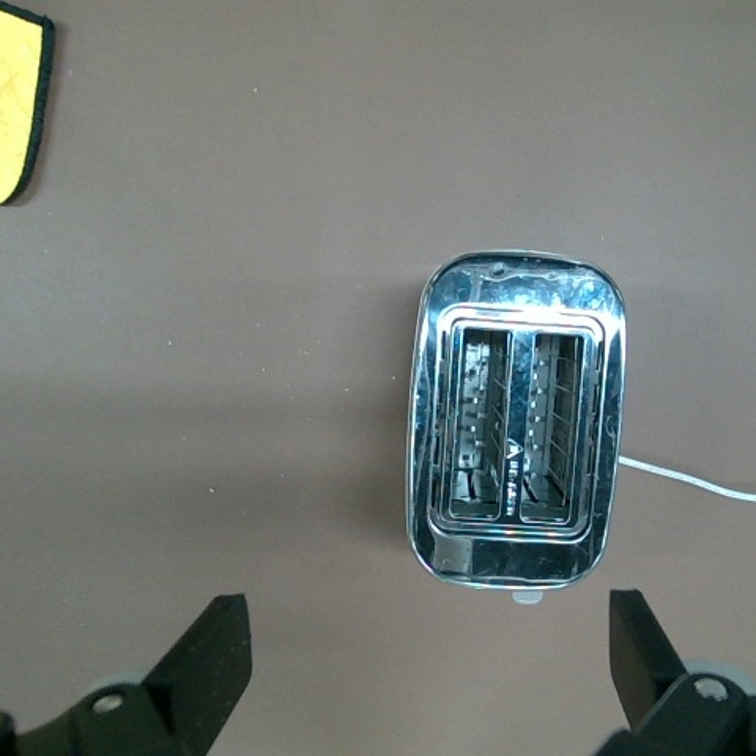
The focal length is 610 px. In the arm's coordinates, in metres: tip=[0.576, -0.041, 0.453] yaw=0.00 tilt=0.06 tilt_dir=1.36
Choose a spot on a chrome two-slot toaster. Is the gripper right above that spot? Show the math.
Chrome two-slot toaster: at (517, 427)
Where the gripper would land: (447, 440)
Gap right in the picture ≈ 0.050 m
Gap up in the picture ≈ 0.009 m
Picture right, in the arm's axes = (cos(yaw), sin(yaw)) = (cos(0.00), sin(0.00)) = (1.000, 0.000)
Picture up, in the arm's axes = (-sin(yaw), cos(yaw)) = (0.000, 1.000)
Move = gap right × picture right + gap up × picture up = 0.050 × (1.000, 0.000) + 0.009 × (0.000, 1.000) = (0.050, 0.009) m
Goal = tip + move = (0.576, -0.041) + (0.050, 0.009) = (0.626, -0.032) m
Distance to move = √(0.050² + 0.009²) = 0.051 m
Lined up (within 0.02 m)? 0.051 ≥ 0.02, so no
